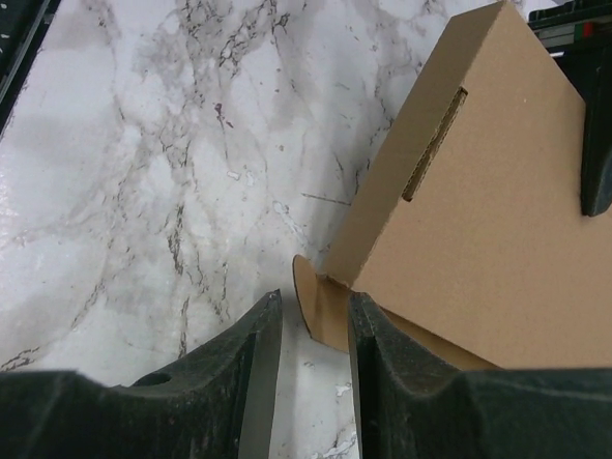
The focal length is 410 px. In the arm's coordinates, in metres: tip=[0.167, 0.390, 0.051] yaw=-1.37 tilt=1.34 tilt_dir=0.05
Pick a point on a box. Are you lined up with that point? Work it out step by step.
Box: at (466, 235)
Going straight down, the gripper lands at: (299, 306)
Gap right in the image ≈ 0.060 m
Gap up in the image ≈ 0.031 m
Image right, in the arm's axes = (cos(yaw), sin(yaw)) = (cos(-1.37), sin(-1.37)) = (0.199, -0.980)
Image up, in the arm's axes = (-sin(yaw), cos(yaw)) = (0.980, 0.199)
Move = gap right * image right + gap up * image up = 0.060 * (0.199, -0.980) + 0.031 * (0.980, 0.199) = (0.042, -0.053) m
New position = tip + move = (0.167, 0.390) + (0.042, -0.053) = (0.209, 0.337) m
Length of the move = sqrt(0.042^2 + (-0.053)^2) = 0.068 m
Lined up (within 0.02 m)? 0.068 >= 0.02, so no
